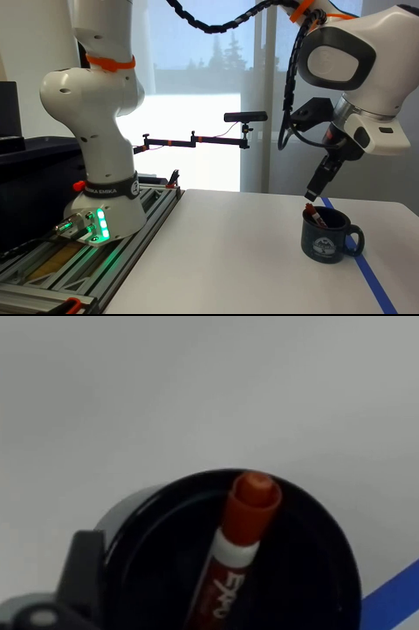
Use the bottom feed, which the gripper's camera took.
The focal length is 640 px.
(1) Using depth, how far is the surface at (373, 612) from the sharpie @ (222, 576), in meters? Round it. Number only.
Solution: 0.14
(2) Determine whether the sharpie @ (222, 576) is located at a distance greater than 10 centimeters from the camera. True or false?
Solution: true
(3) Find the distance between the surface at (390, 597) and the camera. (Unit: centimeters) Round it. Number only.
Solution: 36
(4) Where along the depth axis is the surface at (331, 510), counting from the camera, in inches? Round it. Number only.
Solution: 14
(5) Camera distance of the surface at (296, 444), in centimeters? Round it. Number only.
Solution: 35
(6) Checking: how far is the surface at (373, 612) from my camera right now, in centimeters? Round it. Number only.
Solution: 36
